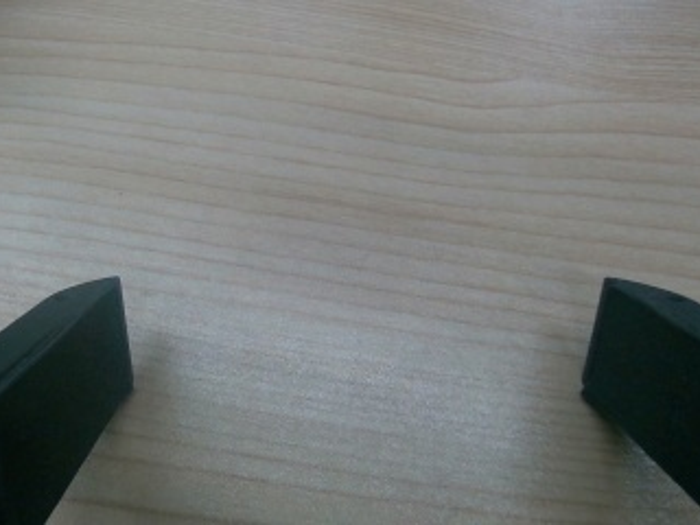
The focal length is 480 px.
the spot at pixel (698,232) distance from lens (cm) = 12
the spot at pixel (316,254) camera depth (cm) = 11
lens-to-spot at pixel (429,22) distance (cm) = 15
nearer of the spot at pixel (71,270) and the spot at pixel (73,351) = spot at pixel (73,351)
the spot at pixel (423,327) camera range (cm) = 10
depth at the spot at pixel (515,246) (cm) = 11
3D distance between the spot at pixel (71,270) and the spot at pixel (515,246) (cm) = 10
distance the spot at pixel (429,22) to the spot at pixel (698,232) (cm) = 9
